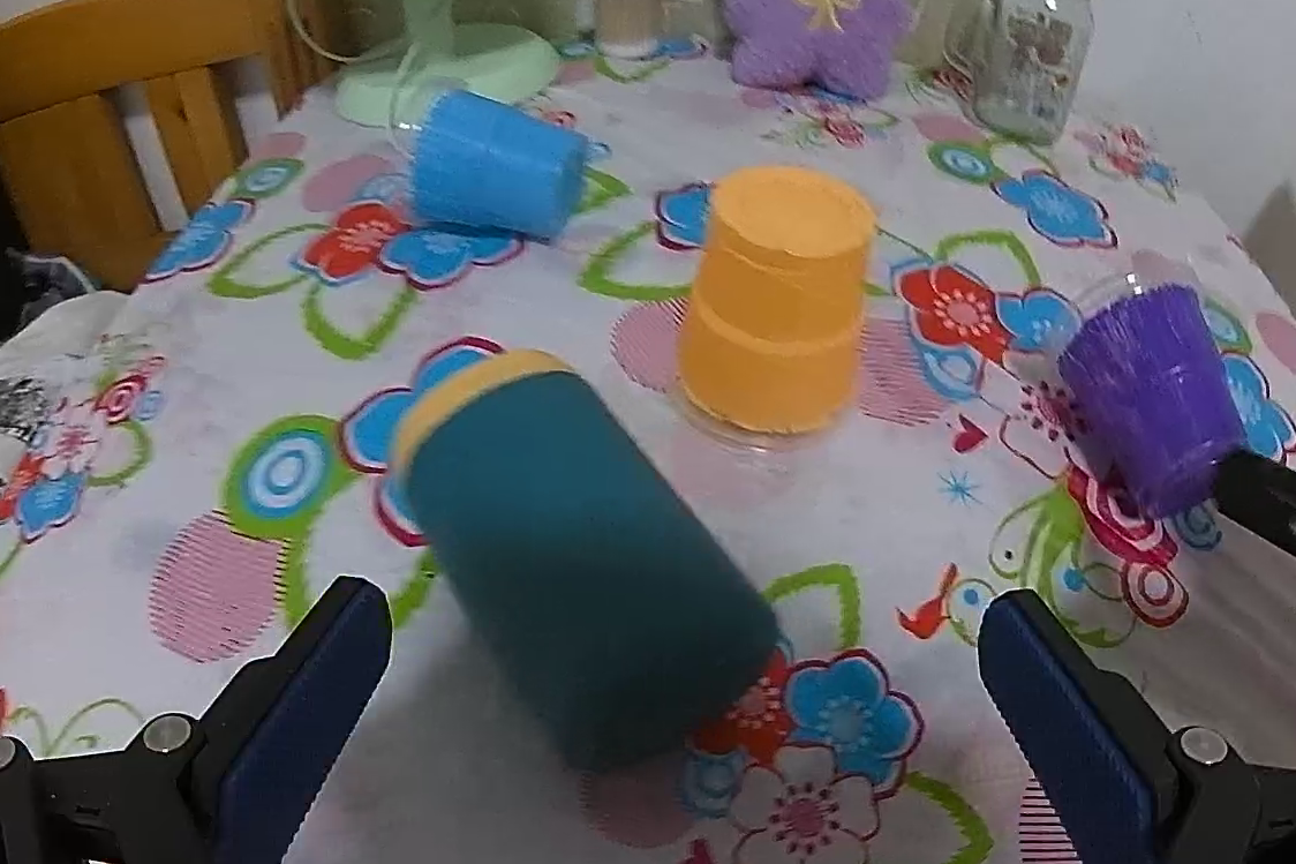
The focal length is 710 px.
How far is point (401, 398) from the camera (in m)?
0.263
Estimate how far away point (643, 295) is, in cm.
31.2
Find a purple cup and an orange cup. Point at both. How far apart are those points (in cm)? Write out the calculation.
Purple cup: at (1144, 374), depth ≈ 21.6 cm
Orange cup: at (778, 291), depth ≈ 21.3 cm
Difference in the image plane ≈ 14.0 cm
Depth difference = 21.6 - 21.3 = 0.3 cm
Straight-line distance = sqrt(difference in the image plane^2 + depth difference^2) = sqrt(14.0^2 + 0.3^2) = 14.0 cm
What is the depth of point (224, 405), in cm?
25.5
